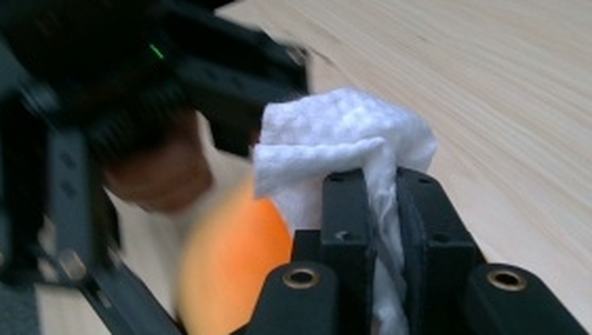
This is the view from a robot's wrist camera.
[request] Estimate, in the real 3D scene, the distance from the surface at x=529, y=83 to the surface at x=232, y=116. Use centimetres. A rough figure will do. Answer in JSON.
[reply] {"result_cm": 26}
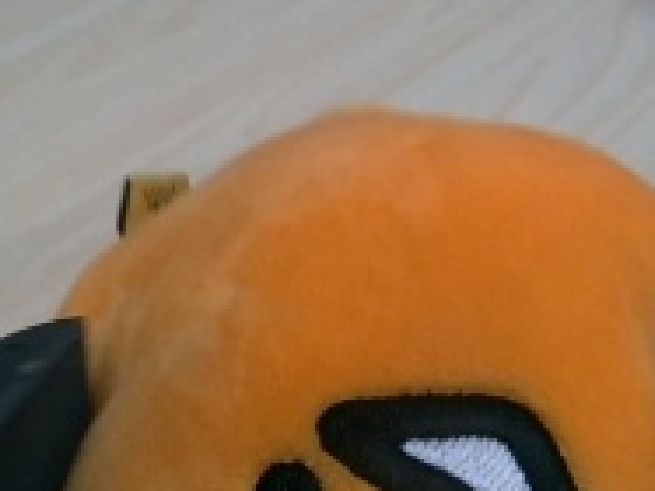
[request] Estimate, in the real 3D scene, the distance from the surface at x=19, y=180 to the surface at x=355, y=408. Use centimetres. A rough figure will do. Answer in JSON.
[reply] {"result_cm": 19}
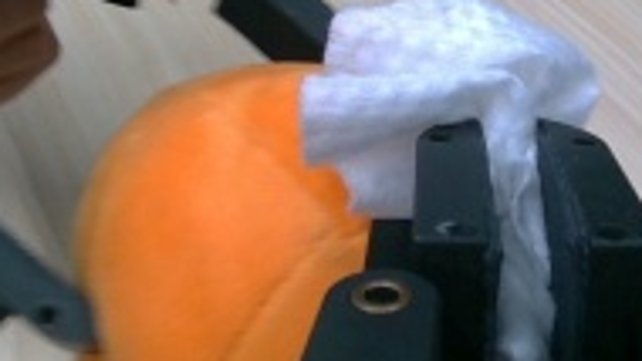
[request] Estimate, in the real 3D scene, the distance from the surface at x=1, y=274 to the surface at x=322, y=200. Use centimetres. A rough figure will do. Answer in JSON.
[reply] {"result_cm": 7}
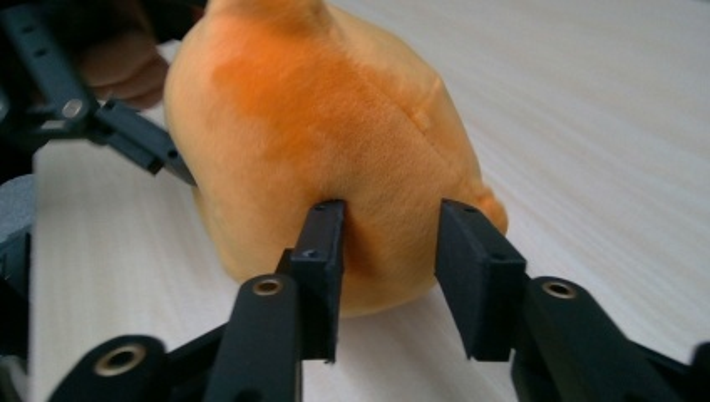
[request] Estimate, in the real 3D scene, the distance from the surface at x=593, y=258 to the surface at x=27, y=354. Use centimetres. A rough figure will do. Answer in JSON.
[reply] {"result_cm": 48}
